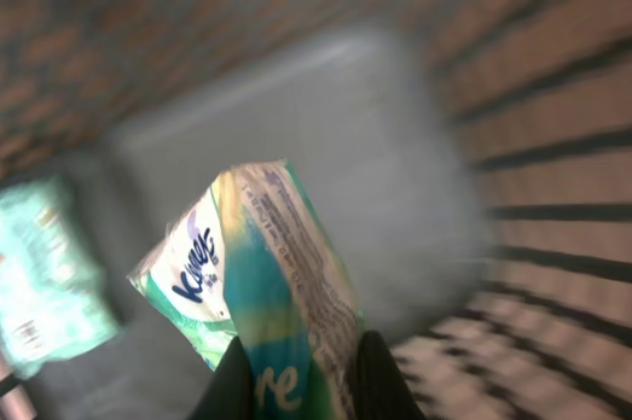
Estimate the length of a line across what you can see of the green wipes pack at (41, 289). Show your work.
Real span ≈ 12.6 cm
Edges: (2, 192), (69, 357)
Span in the image = √((69 - 2)² + (357 - 192)²) = 178 px
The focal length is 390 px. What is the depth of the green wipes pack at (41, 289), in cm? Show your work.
Distance = focal length · real span / span in the image = 390 · 12.6 / 178 = 27.6 cm
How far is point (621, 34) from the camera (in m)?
0.143
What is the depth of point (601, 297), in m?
0.199
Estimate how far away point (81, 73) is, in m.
0.201
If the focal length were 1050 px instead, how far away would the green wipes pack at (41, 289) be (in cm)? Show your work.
Distance = focal length · real span / span in the image = 1050 · 12.6 / 178 = 74.3 cm
